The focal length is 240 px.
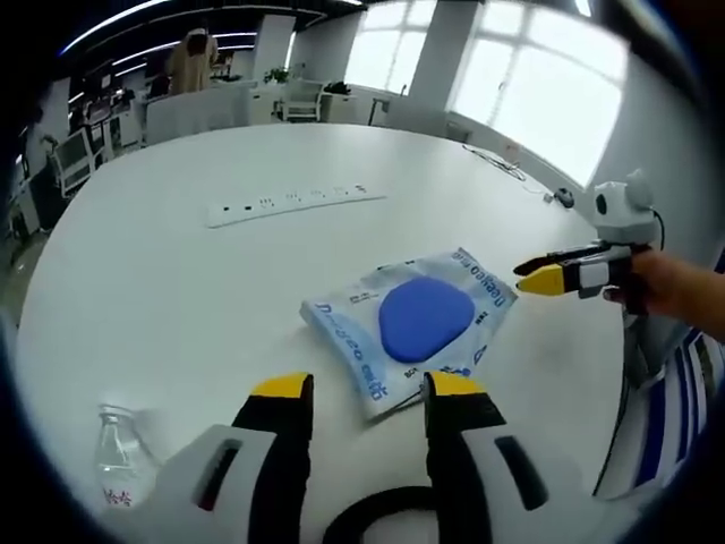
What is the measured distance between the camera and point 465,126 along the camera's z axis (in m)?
2.100

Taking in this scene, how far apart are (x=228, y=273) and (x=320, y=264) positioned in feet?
0.329

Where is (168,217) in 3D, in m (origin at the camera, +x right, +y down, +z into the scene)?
(-0.294, -0.077, 0.250)

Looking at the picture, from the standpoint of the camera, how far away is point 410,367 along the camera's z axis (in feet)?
0.598

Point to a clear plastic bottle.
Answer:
(119, 453)

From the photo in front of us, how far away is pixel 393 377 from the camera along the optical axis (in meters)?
0.171

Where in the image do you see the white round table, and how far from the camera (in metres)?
[170,295], 0.176 metres

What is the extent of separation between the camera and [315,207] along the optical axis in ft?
1.095

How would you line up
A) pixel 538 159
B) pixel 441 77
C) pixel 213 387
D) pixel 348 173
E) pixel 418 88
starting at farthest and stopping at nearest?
pixel 418 88 > pixel 441 77 > pixel 538 159 > pixel 348 173 > pixel 213 387

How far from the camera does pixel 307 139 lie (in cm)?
58.9

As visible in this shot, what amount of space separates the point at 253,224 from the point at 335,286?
0.142 meters

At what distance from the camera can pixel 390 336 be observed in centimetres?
19.5

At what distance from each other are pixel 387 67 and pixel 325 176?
3.574 m

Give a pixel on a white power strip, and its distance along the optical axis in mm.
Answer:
(293, 204), 329 mm

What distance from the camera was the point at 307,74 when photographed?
410.6 centimetres

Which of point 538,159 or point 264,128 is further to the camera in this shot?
point 538,159

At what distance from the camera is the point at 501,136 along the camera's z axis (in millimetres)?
1830

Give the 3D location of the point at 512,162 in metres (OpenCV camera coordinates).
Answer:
(1.076, -0.805, 1.425)

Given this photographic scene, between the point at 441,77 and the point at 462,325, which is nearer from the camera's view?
the point at 462,325

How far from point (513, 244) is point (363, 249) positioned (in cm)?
32.5
